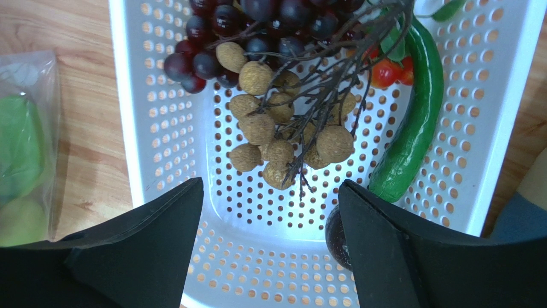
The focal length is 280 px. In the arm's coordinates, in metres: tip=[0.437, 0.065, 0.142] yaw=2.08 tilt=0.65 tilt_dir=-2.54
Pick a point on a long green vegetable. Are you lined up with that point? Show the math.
Long green vegetable: pixel (414, 121)
Going straight down, the gripper lands at: (275, 158)
Gap right in the picture ≈ 0.105 m
Gap up in the picture ≈ 0.025 m
Picture right, in the arm's axes = (cos(yaw), sin(yaw)) = (cos(2.08), sin(2.08)) = (-0.487, 0.873)
Picture up, in the arm's axes = (-sin(yaw), cos(yaw)) = (-0.873, -0.487)
Move = gap right · picture right + gap up · picture up = 0.105 · (-0.487, 0.873) + 0.025 · (-0.873, -0.487) = (-0.073, 0.079) m
Goal = tip + move = (0.437, 0.065) + (-0.073, 0.079) = (0.364, 0.144) m
Distance to move = √((-0.073)² + 0.079²) = 0.108 m
Lined up (within 0.02 m)? 0.108 ≥ 0.02, so no
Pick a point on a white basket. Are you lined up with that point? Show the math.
White basket: pixel (132, 109)
Going straight down, the gripper lands at: (275, 158)
Gap right in the picture ≈ -0.094 m
Gap up in the picture ≈ 0.039 m
Picture right, in the arm's axes = (cos(yaw), sin(yaw)) = (cos(2.08), sin(2.08)) = (-0.487, 0.873)
Picture up, in the arm's axes = (-sin(yaw), cos(yaw)) = (-0.873, -0.487)
Move = gap right · picture right + gap up · picture up = -0.094 · (-0.487, 0.873) + 0.039 · (-0.873, -0.487) = (0.012, -0.101) m
Goal = tip + move = (0.437, 0.065) + (0.012, -0.101) = (0.449, -0.036) m
Distance to move = √(0.012² + (-0.101)²) = 0.102 m
Lined up (within 0.02 m)? 0.102 ≥ 0.02, so no
